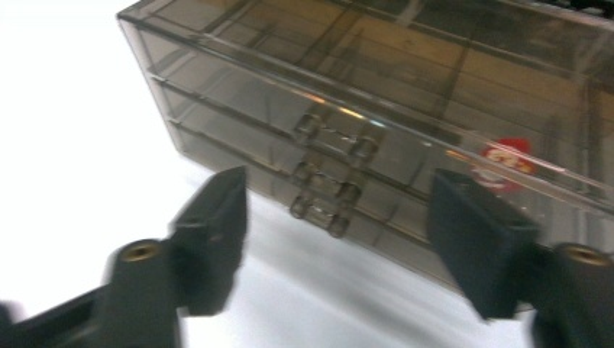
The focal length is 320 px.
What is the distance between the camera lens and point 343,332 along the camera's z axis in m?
0.170

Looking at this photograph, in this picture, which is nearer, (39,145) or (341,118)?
(341,118)

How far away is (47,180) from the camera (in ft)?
0.700

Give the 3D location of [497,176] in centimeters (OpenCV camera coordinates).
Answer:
(6.3, 0.0, 10.3)

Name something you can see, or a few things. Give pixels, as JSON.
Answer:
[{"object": "smoky drawer box", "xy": [404, 109]}]

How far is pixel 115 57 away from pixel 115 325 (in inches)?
12.05

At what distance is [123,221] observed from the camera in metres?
0.200

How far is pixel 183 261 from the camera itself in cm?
7.2

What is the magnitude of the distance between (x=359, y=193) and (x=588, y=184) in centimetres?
8.6

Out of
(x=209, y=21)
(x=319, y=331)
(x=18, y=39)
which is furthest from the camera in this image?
(x=18, y=39)

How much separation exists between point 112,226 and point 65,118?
0.112m

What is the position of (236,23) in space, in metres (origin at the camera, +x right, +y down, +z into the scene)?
(-0.047, -0.103, 0.214)

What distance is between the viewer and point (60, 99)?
0.255 m

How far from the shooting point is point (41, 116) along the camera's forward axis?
0.800 feet

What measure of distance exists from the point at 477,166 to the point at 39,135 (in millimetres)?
289

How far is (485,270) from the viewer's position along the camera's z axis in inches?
2.83

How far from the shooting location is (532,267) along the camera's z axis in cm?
6.8

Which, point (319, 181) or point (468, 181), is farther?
point (319, 181)
